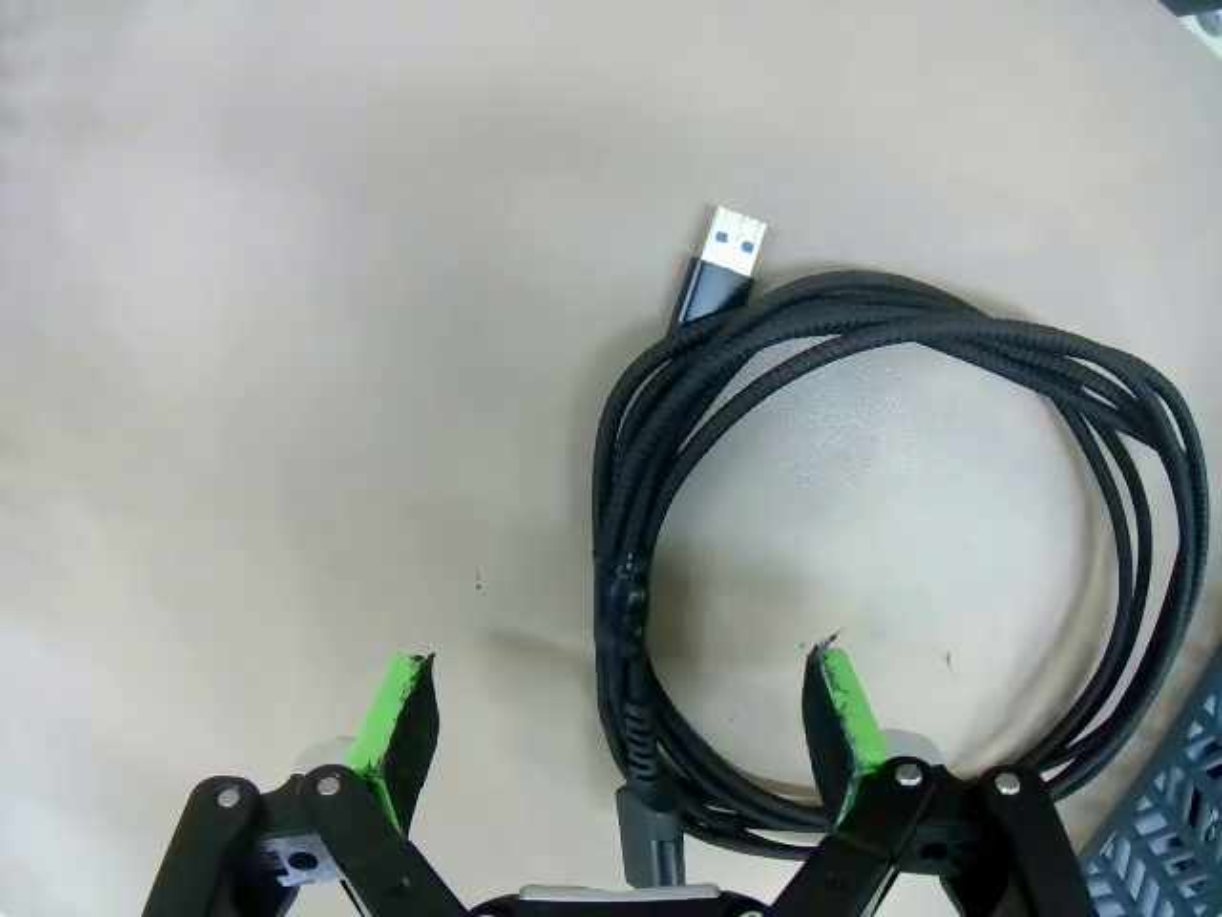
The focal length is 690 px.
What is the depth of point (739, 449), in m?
0.156
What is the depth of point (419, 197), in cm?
14.3
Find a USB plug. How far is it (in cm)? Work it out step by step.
Location: (718, 272)
Opposite edges: (691, 264), (749, 282)
Span in pixels = sqrt((749 - 691)^2 + (282 - 264)^2) = 61 px
Actual span: about 1.3 cm
Distance = focal length * actual span / span in pixels = 690 * 1.3 / 61 = 14.7 cm
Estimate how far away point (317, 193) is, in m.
0.142
